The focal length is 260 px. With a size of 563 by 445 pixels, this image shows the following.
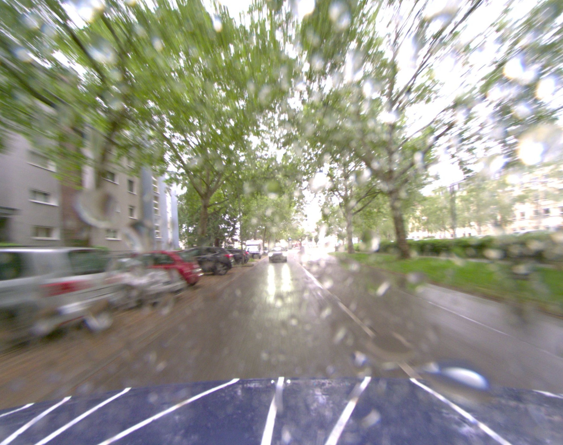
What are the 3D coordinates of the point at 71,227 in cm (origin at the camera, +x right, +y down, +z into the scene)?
(-1725, 45, 2117)

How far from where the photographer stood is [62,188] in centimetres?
2146

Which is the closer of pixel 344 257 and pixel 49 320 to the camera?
pixel 49 320

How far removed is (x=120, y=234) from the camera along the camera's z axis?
25.2 m

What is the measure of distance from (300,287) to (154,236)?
2506 cm

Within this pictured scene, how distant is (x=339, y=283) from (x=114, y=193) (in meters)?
23.8

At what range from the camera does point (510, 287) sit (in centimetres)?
698

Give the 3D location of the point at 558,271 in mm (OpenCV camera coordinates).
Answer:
(10412, 1851, 9448)

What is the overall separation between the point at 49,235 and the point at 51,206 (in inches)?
90.8

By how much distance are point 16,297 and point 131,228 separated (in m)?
26.0

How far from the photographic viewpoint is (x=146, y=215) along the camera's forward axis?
30.0 m

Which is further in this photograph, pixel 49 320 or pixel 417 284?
pixel 417 284

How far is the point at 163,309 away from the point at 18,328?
3282 millimetres

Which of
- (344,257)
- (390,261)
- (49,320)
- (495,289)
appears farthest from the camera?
(344,257)

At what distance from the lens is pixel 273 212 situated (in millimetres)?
49673

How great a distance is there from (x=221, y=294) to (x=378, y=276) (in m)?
8.63

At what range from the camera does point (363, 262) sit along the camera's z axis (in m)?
22.6

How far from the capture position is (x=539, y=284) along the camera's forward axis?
785 cm

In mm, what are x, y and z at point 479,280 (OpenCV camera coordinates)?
(7366, 2163, 9305)

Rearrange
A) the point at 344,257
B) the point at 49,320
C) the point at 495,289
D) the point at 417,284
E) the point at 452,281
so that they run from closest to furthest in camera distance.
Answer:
the point at 49,320, the point at 495,289, the point at 452,281, the point at 417,284, the point at 344,257

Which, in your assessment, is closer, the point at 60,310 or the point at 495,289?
the point at 60,310

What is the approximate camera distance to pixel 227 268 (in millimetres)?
14422

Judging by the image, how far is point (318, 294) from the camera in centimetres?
860
